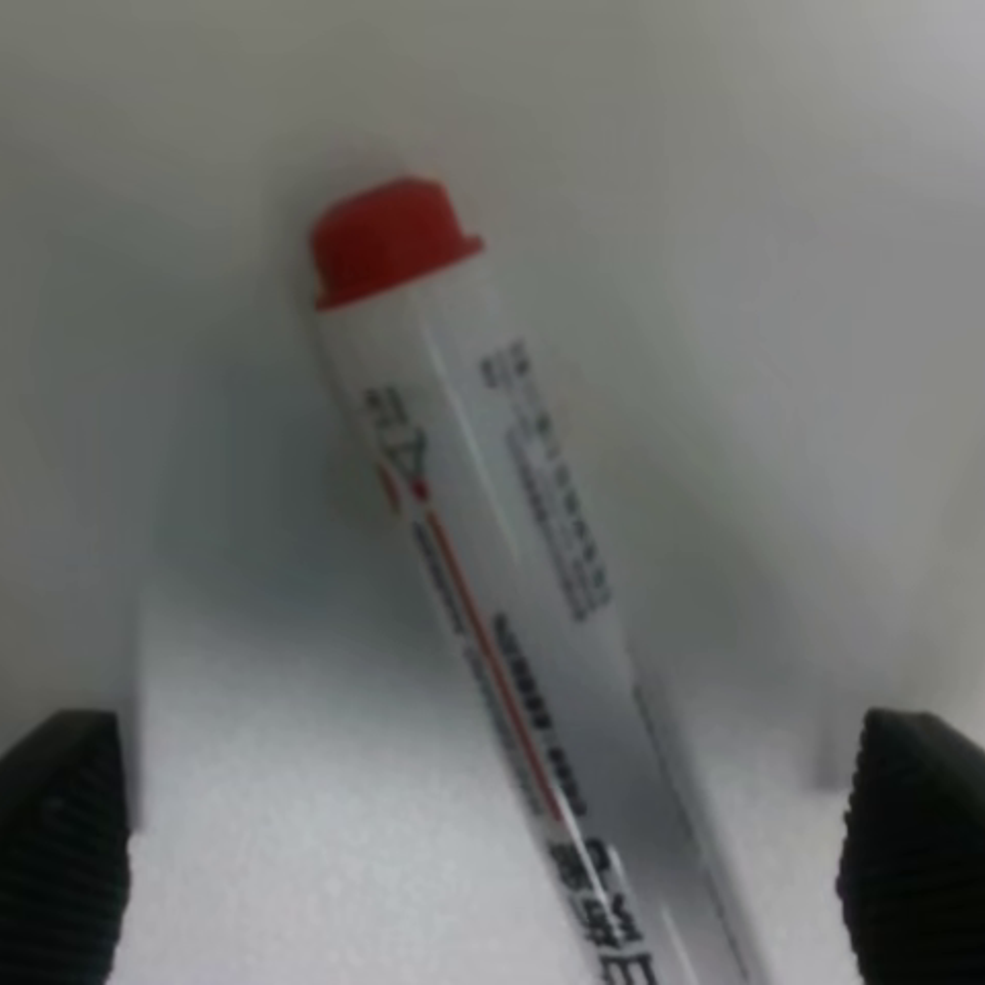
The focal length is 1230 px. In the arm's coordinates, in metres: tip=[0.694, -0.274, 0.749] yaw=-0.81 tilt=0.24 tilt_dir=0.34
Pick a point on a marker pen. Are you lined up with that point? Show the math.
Marker pen: at (499, 557)
Going straight down, the gripper lands at: (501, 817)
Error right in the picture: about -0.001 m
Error up in the picture: about 0.028 m
Picture right, in the arm's axes = (cos(yaw), sin(yaw)) = (cos(-0.81), sin(-0.81)) = (0.689, -0.724)
Picture up, in the arm's axes = (-sin(yaw), cos(yaw)) = (0.724, 0.689)
Move = error right * picture right + error up * picture up = -0.001 * (0.689, -0.724) + 0.028 * (0.724, 0.689) = (0.020, 0.020) m
New position = tip + move = (0.694, -0.274) + (0.020, 0.020) = (0.714, -0.254) m
Distance to move = sqrt(0.020^2 + 0.020^2) = 0.028 m
Lined up (within 0.02 m)? 0.028 >= 0.02, so no
